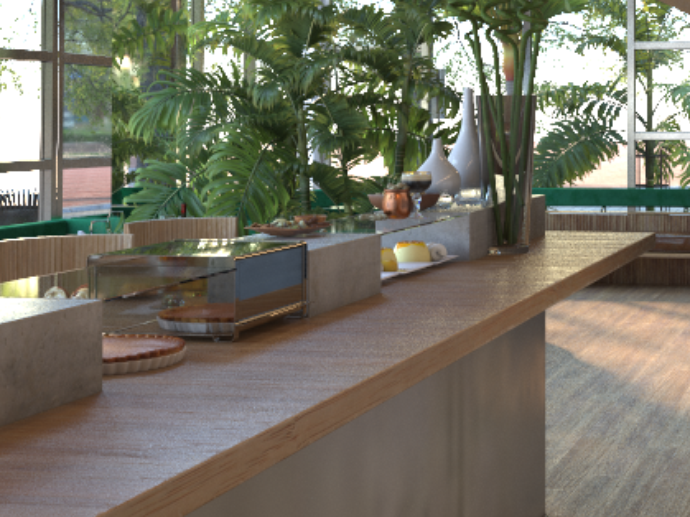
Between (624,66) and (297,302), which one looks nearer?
(297,302)

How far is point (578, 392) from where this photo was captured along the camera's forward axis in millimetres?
7970

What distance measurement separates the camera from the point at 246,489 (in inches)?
124

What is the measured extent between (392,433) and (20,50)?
20.7ft

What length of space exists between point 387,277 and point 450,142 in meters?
6.19

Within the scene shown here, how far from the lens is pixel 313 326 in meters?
3.27

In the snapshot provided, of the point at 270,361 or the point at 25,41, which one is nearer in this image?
the point at 270,361

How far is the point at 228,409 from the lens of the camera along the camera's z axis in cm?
240

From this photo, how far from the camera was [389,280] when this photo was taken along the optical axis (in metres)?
4.11

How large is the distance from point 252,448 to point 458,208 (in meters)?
2.70

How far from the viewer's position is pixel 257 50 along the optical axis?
32.7 ft

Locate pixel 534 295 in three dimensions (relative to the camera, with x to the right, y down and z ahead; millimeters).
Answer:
(476, 97, 3727)

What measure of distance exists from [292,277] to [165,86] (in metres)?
7.42

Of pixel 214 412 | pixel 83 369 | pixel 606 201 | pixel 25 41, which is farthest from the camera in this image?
pixel 606 201

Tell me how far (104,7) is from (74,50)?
1.13ft

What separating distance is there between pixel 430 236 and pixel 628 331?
572 centimetres

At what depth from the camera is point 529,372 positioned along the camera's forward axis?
17.6 ft

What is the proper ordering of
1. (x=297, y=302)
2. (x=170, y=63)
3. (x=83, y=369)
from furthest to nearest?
1. (x=170, y=63)
2. (x=297, y=302)
3. (x=83, y=369)

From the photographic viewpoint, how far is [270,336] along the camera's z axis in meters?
3.14

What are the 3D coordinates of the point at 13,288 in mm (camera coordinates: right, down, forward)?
(-570, 45, 2776)

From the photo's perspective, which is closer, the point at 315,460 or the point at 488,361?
the point at 315,460

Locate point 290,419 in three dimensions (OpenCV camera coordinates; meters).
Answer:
(-0.07, 0.24, 2.31)

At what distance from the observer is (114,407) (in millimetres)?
2447
